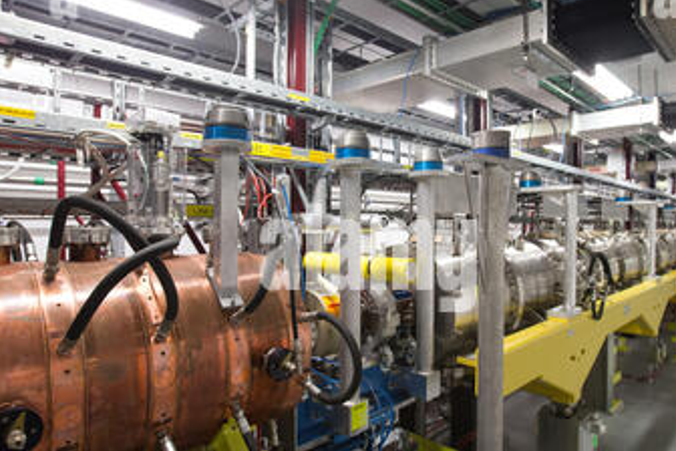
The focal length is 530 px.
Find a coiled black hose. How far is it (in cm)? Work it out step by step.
Position in the image: (123, 232)
Edge pixels: (57, 208), (178, 303)
Apparent span = √((178 − 57)² + (303 − 208)²) = 154 px
Physical span ≈ 48.3 cm
Depth = focal length × physical span / apparent span = 530 × 48.3 / 154 = 166.2 cm
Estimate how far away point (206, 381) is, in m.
1.854
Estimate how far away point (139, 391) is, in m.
1.746
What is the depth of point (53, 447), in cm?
163.9
